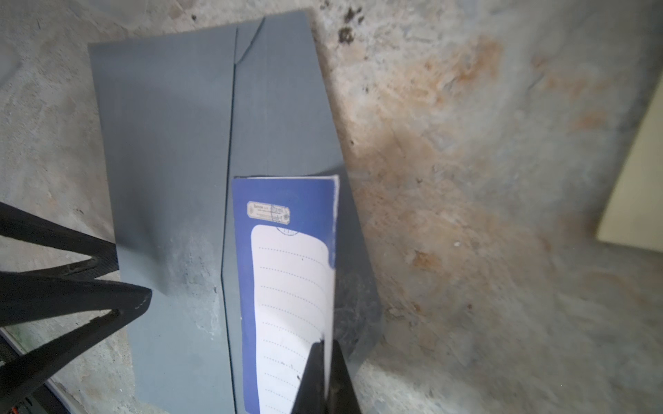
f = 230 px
The distance separating the surface at (x=64, y=23) and the surface at (x=101, y=374) is roughly 24.5 cm.
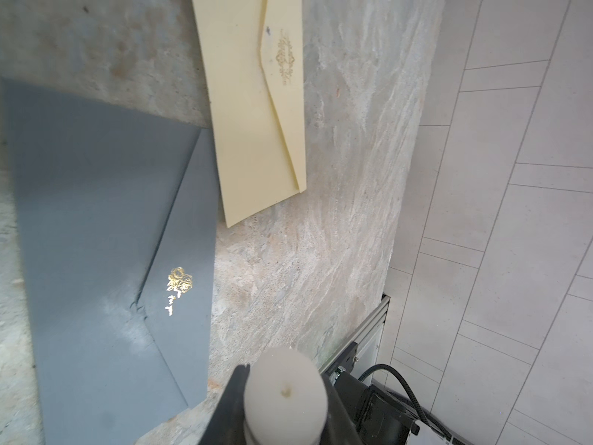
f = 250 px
The distance separating the surface at (x=343, y=201) and the surface at (x=201, y=273) is roughly 23.4 cm.
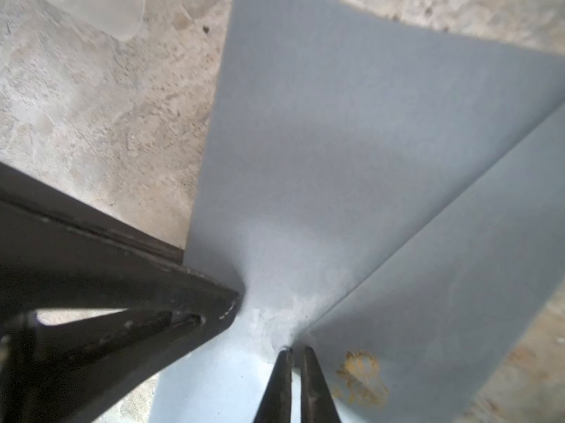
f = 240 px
The distance separating the surface at (x=207, y=90) and the surface at (x=361, y=40) is roughly 5.8 cm.
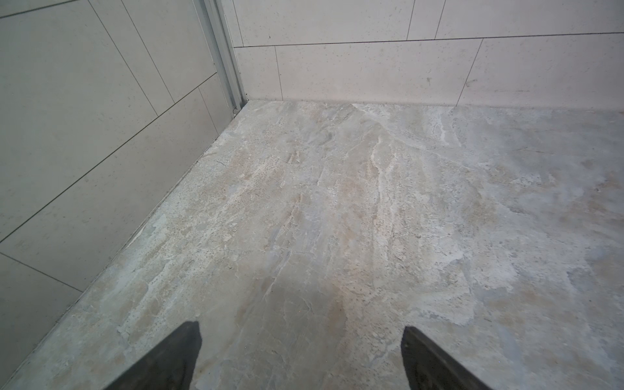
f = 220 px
The distance separating the surface at (x=349, y=126) and the surface at (x=280, y=69) is roughly 18.6 cm.
